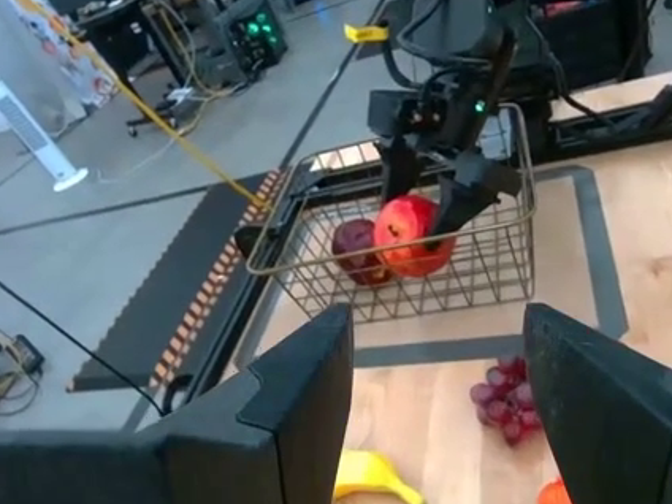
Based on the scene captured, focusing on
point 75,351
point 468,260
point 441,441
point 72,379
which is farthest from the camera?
point 75,351

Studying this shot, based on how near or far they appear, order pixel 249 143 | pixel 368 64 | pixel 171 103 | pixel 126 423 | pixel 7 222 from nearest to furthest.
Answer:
pixel 126 423
pixel 249 143
pixel 368 64
pixel 7 222
pixel 171 103

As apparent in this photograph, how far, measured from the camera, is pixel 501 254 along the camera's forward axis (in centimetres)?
55.5

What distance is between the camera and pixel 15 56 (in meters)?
4.891

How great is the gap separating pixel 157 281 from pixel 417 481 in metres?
2.380

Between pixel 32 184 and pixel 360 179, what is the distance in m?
4.790

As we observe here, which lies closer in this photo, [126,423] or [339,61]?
[126,423]

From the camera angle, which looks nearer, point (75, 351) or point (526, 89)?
point (526, 89)

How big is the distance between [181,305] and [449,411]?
206.1cm

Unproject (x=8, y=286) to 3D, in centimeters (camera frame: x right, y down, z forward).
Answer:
(-195.1, 20.3, 328.7)

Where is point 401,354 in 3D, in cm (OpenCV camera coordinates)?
(6.7, 10.2, 51.1)

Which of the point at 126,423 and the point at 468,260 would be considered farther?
the point at 126,423

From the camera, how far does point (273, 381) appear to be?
0.242 ft

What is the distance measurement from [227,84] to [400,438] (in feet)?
15.901

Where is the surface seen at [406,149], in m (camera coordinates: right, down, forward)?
(0.072, -0.104, 0.515)

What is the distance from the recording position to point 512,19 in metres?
0.412

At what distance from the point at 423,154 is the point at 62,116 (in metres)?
5.646

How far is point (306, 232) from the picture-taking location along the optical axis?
2.473 feet

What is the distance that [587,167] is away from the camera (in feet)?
2.000

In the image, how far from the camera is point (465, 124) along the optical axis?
44.0 centimetres

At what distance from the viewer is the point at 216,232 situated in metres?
2.763

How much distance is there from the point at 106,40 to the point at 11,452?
4.996m

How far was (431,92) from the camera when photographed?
16.77 inches
